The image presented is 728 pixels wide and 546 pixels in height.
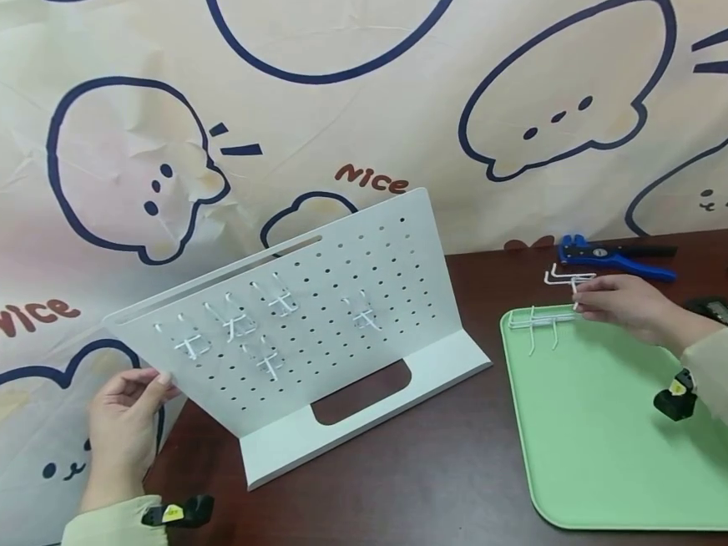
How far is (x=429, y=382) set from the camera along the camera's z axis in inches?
21.05

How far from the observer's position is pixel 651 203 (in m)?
0.600

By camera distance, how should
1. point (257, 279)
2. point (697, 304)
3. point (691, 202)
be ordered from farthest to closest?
point (691, 202), point (697, 304), point (257, 279)

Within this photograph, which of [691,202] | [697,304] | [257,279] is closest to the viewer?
[257,279]

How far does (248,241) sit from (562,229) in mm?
550

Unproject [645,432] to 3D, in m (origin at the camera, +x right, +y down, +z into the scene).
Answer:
(0.313, 0.198, 0.417)

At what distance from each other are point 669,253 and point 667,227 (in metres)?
0.065

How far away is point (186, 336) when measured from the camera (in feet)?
1.430

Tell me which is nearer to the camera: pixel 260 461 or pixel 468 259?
pixel 260 461

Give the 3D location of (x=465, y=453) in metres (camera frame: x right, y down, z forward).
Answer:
(0.120, 0.237, 0.461)

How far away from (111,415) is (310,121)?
0.421 metres

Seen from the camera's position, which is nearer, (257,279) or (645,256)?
(257,279)

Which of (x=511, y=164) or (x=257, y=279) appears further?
(x=511, y=164)

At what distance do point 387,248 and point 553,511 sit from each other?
35.1 cm

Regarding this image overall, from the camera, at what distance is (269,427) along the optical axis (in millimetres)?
554

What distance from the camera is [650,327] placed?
0.401 metres

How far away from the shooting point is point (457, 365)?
1.784 ft

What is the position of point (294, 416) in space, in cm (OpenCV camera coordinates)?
(-9.5, 22.0, 56.1)

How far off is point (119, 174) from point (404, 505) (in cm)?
55.4

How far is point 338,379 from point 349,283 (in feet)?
0.569

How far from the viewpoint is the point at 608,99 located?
49.4cm

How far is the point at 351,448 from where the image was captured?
1.655 ft

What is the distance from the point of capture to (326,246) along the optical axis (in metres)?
0.442
